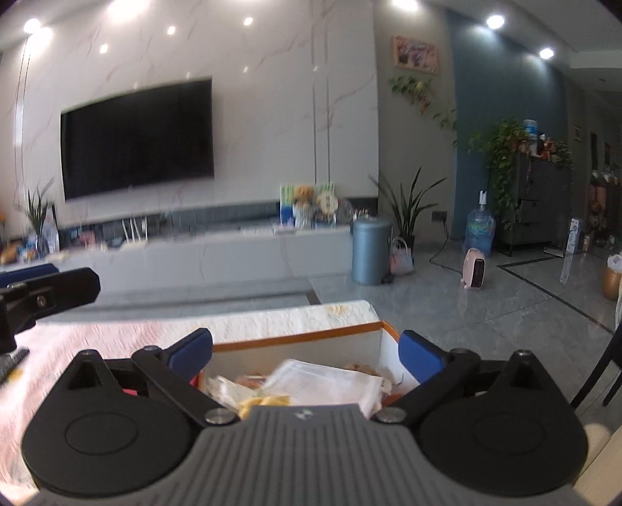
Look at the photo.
<question>i need the depth for the blue bin</question>
<answer>5.7 ft</answer>
<question>Is the spot at (249,149) nearer to the point the photo was taken from than the spot at (374,346)?</question>
<answer>No</answer>
